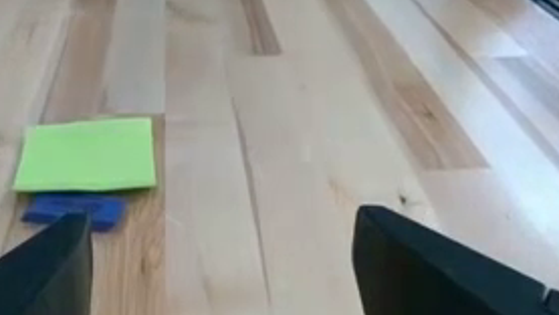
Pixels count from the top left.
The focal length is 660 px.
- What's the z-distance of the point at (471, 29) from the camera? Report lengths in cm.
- 55 cm
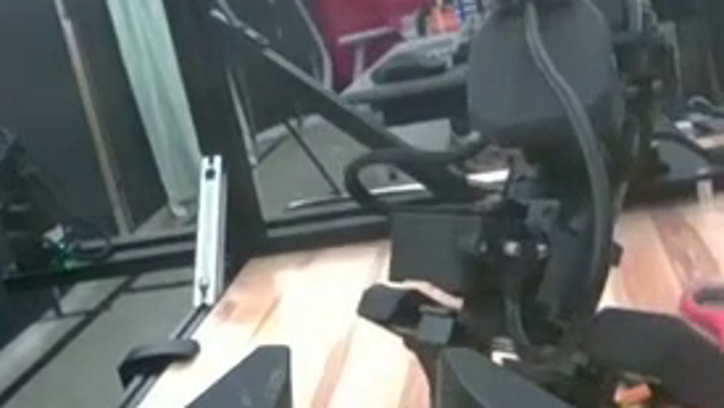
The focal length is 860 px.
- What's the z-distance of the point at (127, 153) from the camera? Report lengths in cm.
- 366 cm
